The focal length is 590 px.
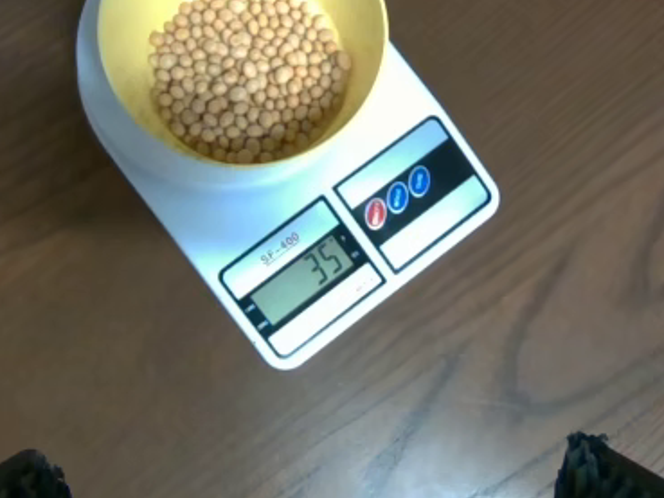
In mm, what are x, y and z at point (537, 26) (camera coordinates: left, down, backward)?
(-119, -130, -350)

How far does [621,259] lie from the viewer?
0.33 m

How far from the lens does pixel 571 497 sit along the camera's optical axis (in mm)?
90

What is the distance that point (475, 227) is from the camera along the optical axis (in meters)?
0.33

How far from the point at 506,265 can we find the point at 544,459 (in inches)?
4.20

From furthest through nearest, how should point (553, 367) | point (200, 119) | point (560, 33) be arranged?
point (560, 33) > point (553, 367) > point (200, 119)

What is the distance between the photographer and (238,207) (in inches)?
11.48

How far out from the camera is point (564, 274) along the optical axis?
32.9cm

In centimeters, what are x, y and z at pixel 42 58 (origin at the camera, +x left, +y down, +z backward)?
(15.9, -10.5, -31.9)

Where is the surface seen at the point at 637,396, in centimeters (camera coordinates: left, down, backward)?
(-16.9, 8.2, -32.3)

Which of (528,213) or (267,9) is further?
(528,213)

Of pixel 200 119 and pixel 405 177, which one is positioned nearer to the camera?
pixel 200 119

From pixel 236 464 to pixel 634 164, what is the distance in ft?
0.91

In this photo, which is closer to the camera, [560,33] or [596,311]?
[596,311]

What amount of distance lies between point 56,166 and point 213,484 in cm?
18.8

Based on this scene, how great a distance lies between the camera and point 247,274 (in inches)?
11.44

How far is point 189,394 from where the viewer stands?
11.80 inches

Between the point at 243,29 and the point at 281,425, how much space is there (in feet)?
0.65

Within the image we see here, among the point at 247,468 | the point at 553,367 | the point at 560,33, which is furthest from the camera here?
the point at 560,33

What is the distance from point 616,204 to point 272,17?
0.21 m

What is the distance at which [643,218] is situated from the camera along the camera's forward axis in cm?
33.8

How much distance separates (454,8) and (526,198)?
0.12 metres

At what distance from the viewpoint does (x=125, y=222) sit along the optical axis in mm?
310
